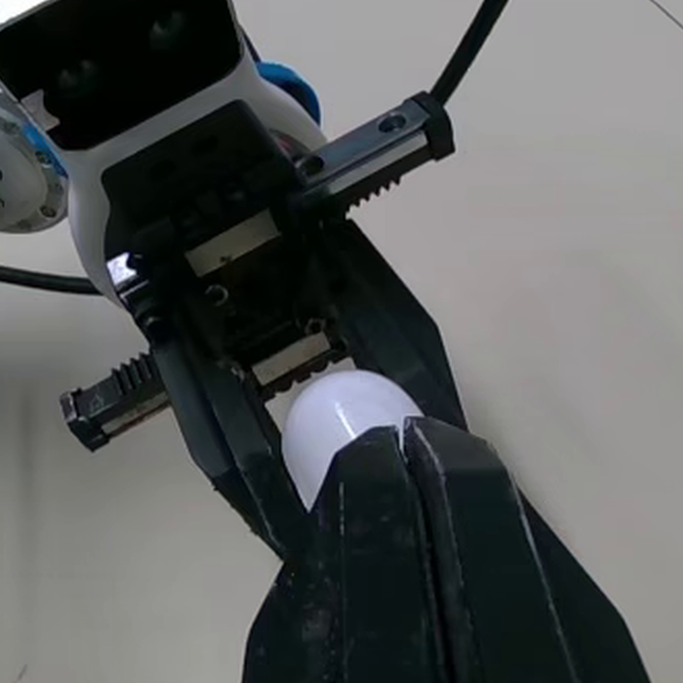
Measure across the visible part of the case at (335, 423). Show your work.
True size ≈ 1.9 cm
Endpoints: (286, 466), (388, 379)
Apparent size = sqrt((388 - 286)^2 + (466 - 379)^2) = 134 px
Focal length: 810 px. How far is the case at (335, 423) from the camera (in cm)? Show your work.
Depth = focal length * true size / apparent size = 810 * 1.9 / 134 = 11.5 cm
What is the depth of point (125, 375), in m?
0.17
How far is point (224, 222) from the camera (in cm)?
15.8
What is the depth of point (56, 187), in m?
0.26
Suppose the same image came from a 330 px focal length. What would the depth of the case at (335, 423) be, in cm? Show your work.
Depth = focal length * true size / apparent size = 330 * 1.9 / 134 = 4.7 cm
